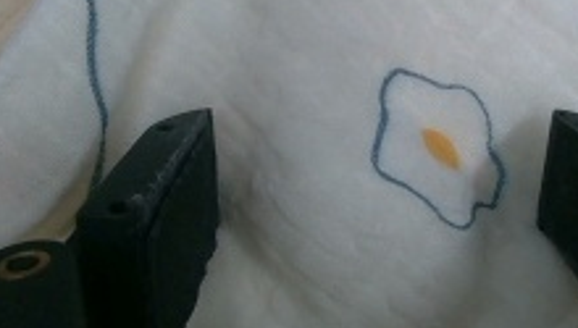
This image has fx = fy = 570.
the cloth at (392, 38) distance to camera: 3.9 inches.
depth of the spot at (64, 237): 3.8 inches.
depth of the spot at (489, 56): 3.8 inches.
